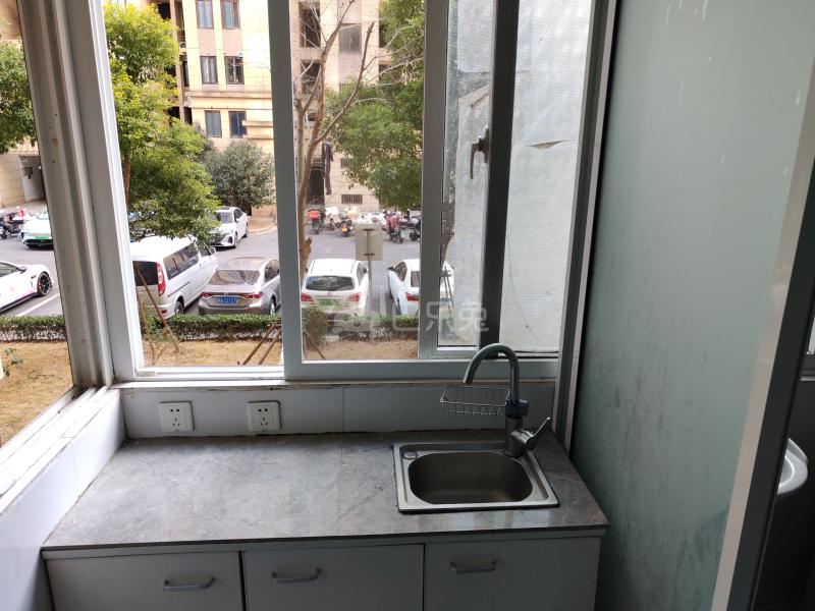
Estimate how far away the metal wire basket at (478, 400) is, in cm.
175.3
